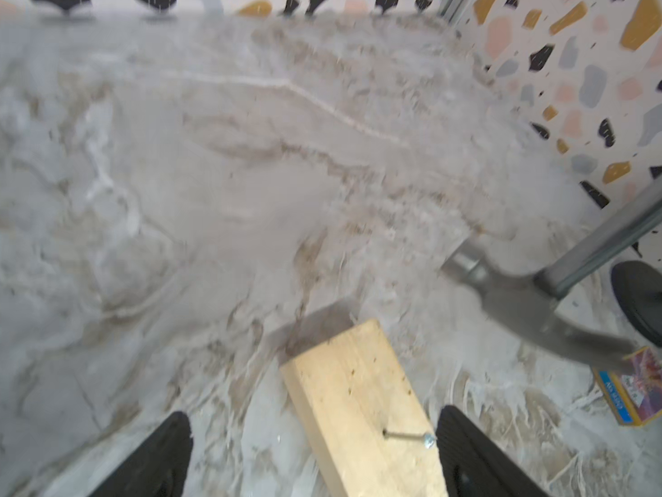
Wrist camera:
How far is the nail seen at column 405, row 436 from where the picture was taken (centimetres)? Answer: 21.7 centimeters
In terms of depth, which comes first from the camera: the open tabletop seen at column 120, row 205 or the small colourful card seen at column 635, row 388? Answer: the open tabletop
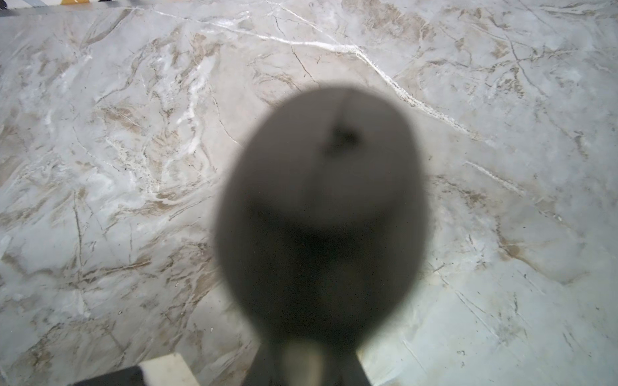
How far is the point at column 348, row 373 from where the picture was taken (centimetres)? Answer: 6.3 centimeters
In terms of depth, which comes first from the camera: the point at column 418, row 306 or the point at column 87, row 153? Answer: the point at column 418, row 306
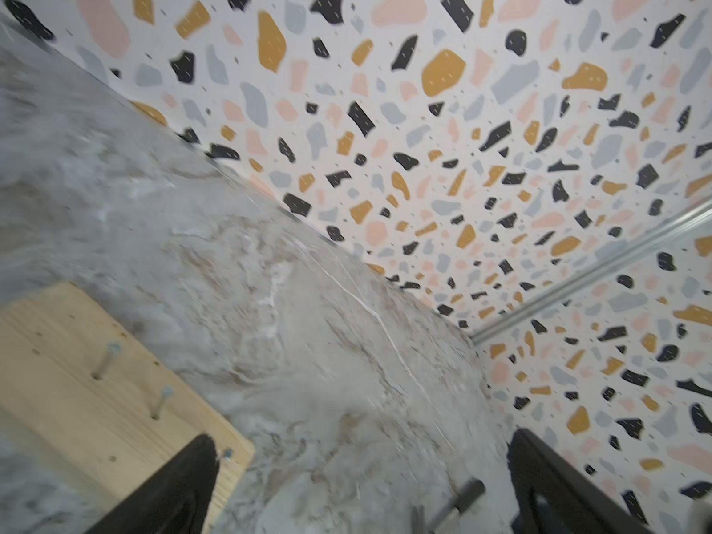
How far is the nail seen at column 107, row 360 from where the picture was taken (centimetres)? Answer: 22.9 centimeters
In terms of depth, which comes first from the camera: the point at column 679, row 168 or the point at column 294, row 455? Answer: the point at column 294, row 455
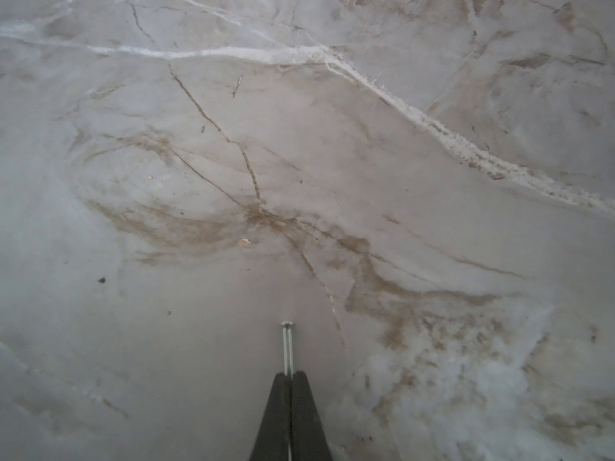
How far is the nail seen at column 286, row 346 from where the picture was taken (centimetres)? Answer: 9.9 centimeters
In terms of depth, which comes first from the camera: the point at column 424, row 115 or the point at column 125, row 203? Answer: the point at column 125, row 203
